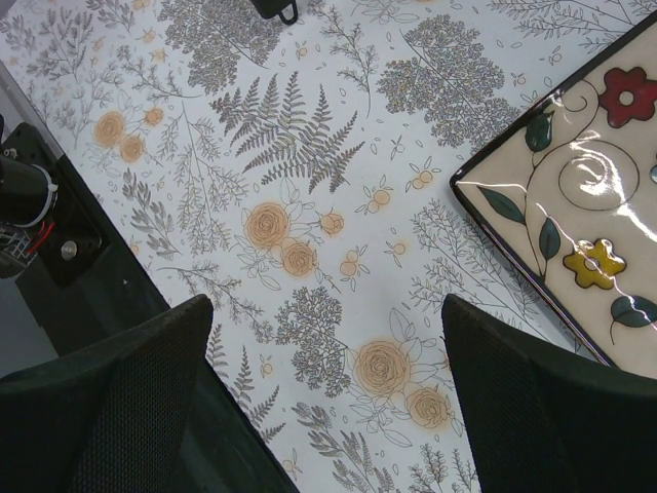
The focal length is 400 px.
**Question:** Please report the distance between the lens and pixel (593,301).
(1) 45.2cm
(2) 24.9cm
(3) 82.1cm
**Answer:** (2) 24.9cm

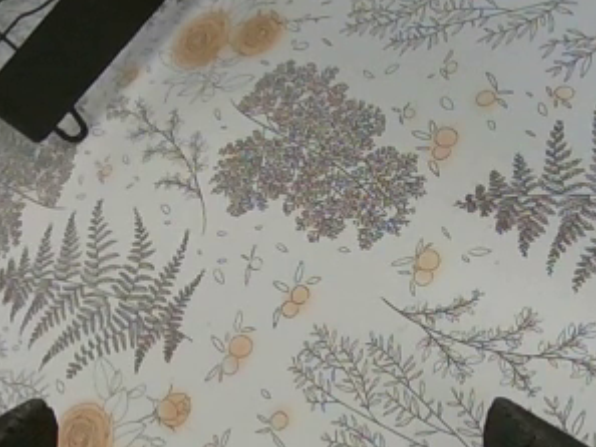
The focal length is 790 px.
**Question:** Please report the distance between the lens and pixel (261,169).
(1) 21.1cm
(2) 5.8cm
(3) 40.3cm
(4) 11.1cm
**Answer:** (3) 40.3cm

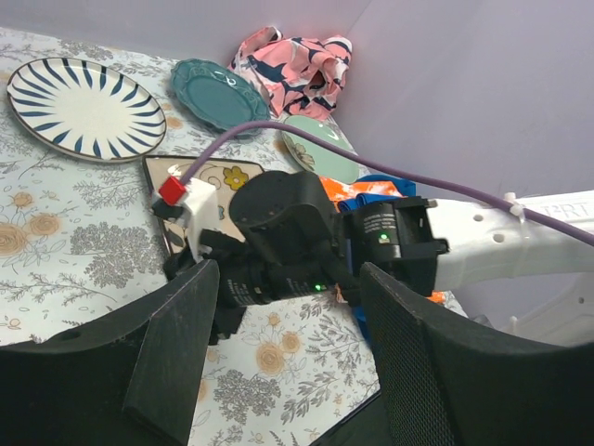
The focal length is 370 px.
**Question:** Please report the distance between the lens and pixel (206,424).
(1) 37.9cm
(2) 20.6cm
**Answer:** (1) 37.9cm

